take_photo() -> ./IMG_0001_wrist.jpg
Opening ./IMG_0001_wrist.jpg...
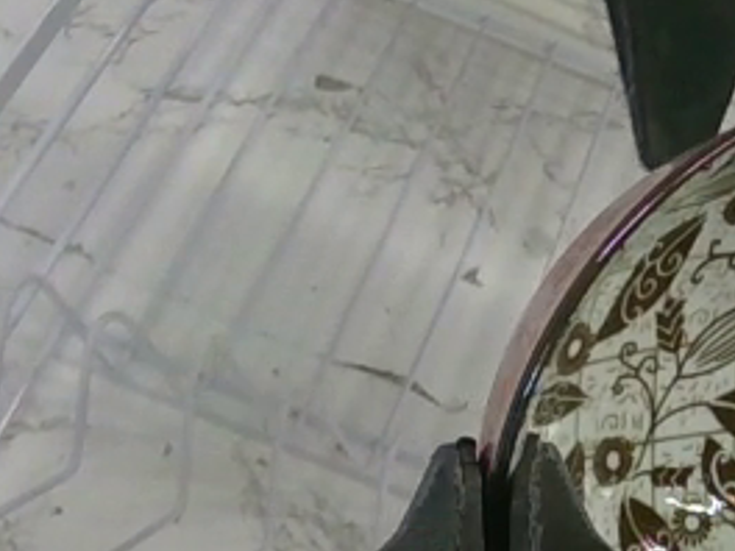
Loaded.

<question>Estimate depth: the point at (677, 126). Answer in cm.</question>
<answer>23.4 centimeters</answer>
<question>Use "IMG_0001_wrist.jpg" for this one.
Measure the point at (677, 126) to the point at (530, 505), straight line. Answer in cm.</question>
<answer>14.1 centimeters</answer>
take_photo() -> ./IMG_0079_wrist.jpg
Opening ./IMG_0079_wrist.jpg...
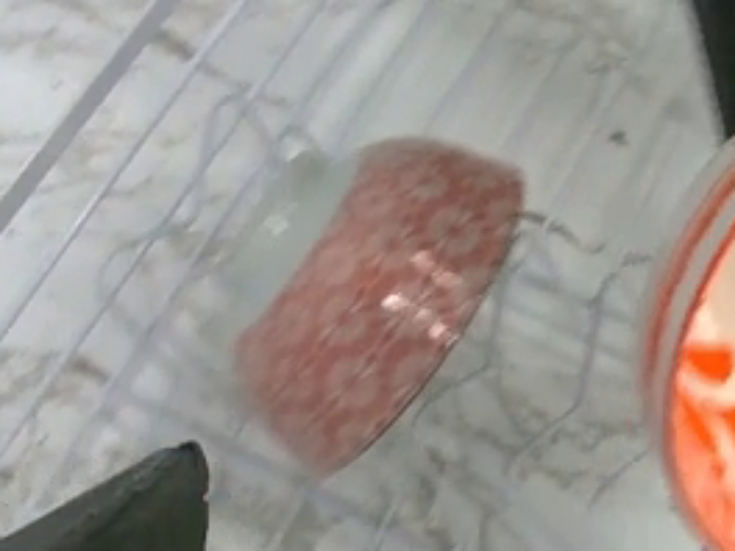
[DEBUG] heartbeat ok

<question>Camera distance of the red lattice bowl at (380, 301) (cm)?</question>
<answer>29.6 centimeters</answer>
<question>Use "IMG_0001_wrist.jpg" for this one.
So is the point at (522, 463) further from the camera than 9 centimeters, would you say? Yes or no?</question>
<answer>yes</answer>
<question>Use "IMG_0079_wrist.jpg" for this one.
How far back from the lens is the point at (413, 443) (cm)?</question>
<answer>40.4 centimeters</answer>
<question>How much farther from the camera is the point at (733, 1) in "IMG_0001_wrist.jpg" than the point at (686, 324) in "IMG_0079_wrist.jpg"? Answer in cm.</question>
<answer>6.0 centimeters</answer>
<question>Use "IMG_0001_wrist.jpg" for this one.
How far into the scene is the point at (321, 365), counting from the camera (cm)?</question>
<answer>39.3 centimeters</answer>
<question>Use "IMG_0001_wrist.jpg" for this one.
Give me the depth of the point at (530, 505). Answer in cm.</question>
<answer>11.4 centimeters</answer>
